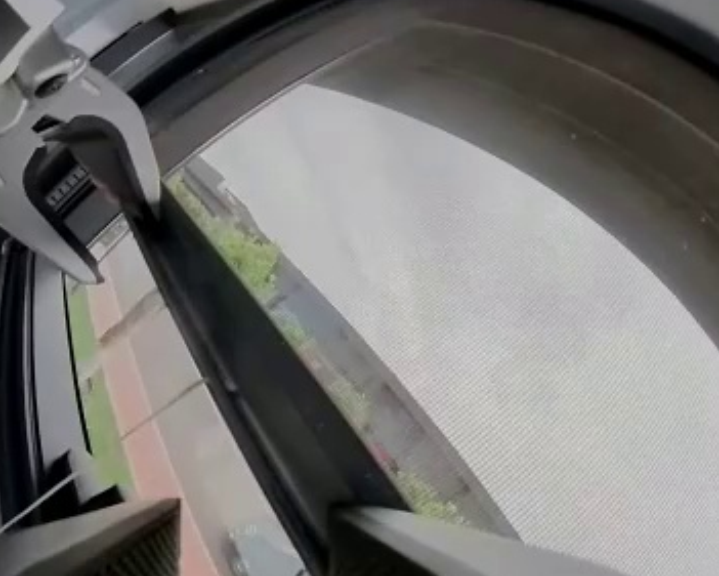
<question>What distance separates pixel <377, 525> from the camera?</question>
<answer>7.9cm.</answer>
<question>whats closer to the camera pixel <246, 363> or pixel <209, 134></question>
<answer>Pixel <246, 363>.</answer>
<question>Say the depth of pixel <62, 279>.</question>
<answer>30.4cm.</answer>
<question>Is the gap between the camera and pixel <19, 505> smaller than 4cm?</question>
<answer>No.</answer>
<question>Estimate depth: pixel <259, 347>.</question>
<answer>12.7cm.</answer>
